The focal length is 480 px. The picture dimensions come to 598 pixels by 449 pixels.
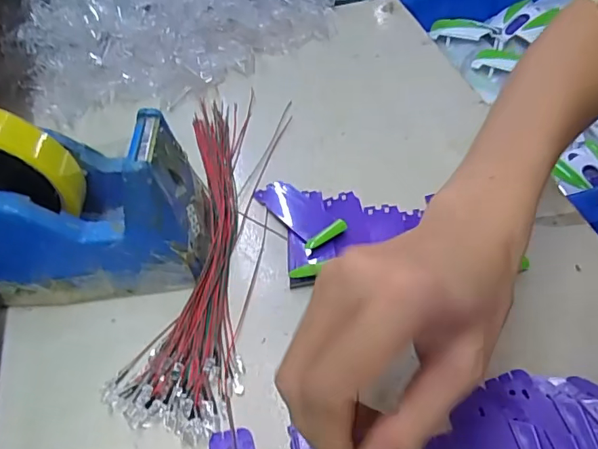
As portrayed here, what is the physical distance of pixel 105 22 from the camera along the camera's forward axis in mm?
467

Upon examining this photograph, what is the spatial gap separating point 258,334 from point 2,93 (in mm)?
353

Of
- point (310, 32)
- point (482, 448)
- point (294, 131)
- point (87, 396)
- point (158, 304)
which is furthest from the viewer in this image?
point (310, 32)

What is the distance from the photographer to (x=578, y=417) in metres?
0.223

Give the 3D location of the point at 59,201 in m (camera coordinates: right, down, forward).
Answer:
(-0.139, -0.012, 0.285)

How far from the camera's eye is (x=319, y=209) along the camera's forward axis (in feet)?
1.116

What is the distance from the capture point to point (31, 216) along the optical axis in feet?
0.867

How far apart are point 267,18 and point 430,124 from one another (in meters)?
0.209

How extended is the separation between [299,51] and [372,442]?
1.323 feet

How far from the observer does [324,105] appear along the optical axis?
0.424 metres

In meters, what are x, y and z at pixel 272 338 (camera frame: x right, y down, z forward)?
(-0.015, 0.069, 0.282)

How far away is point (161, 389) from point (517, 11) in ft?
2.368

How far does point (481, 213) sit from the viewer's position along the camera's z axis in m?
0.214

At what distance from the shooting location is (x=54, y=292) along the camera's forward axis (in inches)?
11.87

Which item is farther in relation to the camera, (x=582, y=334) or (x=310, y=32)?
(x=310, y=32)

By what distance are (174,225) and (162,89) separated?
0.216 meters

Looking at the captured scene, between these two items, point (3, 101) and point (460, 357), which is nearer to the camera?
point (460, 357)

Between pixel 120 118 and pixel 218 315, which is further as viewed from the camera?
pixel 120 118

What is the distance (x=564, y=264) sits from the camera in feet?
0.968

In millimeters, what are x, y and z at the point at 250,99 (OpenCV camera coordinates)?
(-42, -108, 431)

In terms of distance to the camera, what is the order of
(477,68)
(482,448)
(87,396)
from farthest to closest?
(477,68)
(87,396)
(482,448)

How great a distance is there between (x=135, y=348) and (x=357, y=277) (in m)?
0.175

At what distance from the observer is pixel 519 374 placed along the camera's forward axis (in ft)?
0.796
